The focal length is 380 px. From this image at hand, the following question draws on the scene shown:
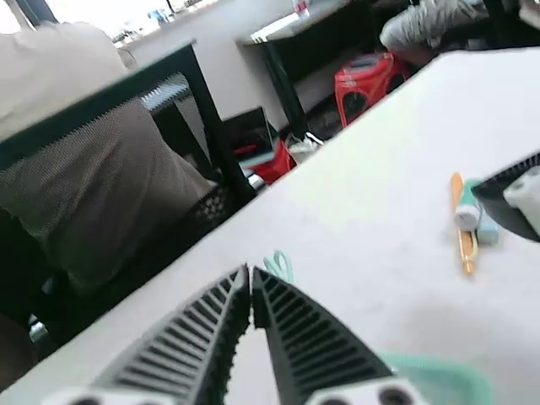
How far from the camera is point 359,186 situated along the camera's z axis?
46.1 centimetres

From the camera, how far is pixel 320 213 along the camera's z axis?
45.2cm

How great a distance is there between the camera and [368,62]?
6.709 ft

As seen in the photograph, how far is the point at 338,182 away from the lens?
1.608 feet

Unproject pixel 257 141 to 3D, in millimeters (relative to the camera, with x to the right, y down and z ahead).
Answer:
(-53, -254, 1540)

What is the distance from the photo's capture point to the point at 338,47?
8.170ft

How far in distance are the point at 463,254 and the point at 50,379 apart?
17.58 inches

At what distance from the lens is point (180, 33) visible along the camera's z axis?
2.256 metres

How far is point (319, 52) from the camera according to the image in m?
2.447

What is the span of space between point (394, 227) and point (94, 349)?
0.356 metres

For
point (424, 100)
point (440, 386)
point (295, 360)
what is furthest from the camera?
point (424, 100)

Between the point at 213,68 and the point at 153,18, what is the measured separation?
43.7 cm

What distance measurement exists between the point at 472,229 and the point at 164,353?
0.987 feet

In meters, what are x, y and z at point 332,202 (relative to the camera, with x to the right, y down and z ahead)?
(0.075, -0.001, 0.460)

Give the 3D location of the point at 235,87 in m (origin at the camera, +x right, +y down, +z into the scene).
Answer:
(-0.230, -0.766, 2.502)

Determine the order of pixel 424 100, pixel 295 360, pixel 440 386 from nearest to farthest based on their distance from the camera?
1. pixel 295 360
2. pixel 440 386
3. pixel 424 100

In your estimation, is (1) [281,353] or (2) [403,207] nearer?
(1) [281,353]

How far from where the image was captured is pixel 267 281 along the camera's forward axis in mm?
127

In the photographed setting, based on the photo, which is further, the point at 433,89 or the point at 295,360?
the point at 433,89

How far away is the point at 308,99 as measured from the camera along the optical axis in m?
2.688

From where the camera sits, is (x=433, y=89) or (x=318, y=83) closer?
(x=433, y=89)

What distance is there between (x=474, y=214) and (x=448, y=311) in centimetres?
8.6

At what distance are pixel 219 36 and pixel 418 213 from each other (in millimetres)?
2280
